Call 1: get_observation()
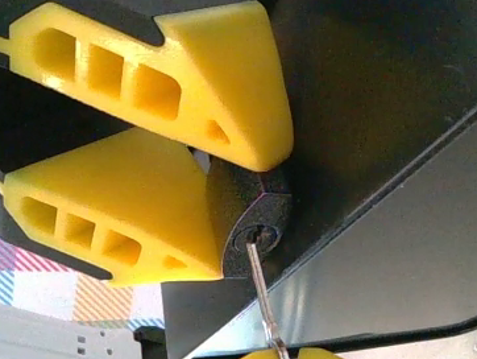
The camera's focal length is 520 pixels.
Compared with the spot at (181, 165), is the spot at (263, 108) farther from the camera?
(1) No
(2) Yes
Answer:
1
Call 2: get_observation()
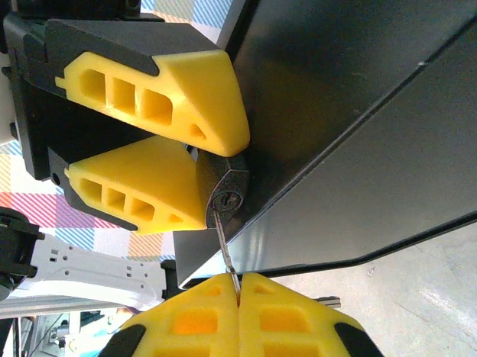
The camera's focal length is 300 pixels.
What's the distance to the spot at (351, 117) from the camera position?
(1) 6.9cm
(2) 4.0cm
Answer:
1
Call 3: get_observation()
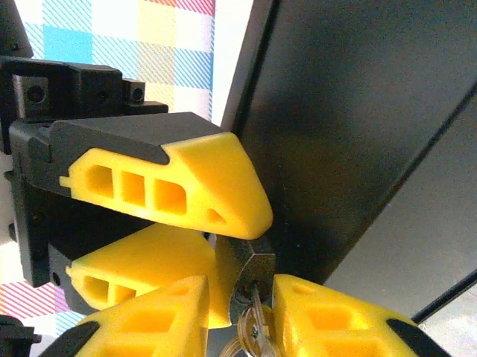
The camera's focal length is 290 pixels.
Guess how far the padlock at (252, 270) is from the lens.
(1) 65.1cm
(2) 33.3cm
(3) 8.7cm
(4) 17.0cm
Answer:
3
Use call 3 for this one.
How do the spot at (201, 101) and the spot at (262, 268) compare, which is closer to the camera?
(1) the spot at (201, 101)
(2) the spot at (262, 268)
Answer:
2
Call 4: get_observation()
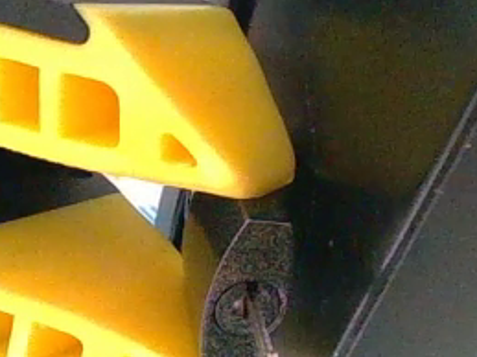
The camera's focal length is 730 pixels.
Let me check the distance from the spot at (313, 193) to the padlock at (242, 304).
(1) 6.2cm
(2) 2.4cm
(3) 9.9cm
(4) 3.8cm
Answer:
2
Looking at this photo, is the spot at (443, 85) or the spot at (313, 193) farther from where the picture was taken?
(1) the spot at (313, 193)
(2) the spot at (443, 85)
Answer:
1
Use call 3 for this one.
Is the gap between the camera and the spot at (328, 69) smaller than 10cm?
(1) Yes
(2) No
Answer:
1
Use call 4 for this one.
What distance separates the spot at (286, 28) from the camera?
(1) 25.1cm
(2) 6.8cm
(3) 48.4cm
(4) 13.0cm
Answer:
4
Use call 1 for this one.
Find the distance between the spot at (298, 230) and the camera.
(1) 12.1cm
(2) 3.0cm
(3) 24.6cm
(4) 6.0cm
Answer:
1
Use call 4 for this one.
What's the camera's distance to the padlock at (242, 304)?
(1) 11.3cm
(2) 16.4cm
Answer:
1
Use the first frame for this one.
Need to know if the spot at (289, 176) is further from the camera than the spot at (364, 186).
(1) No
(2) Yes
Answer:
2
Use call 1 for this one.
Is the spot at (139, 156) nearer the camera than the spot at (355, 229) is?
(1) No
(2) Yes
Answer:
1
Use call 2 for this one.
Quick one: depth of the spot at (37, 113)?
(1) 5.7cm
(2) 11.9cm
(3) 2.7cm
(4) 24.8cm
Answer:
2
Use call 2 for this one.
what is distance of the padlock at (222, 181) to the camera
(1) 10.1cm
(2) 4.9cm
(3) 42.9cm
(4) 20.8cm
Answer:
1
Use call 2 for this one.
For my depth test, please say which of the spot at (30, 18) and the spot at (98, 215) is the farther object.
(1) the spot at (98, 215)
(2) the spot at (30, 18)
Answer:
1
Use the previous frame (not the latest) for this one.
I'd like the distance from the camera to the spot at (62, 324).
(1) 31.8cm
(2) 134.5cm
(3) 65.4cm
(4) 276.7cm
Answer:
3
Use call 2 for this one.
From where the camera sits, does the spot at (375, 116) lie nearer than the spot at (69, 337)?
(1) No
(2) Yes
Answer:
2
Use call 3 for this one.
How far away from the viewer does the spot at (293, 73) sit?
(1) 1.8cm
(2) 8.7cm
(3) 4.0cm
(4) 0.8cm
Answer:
2
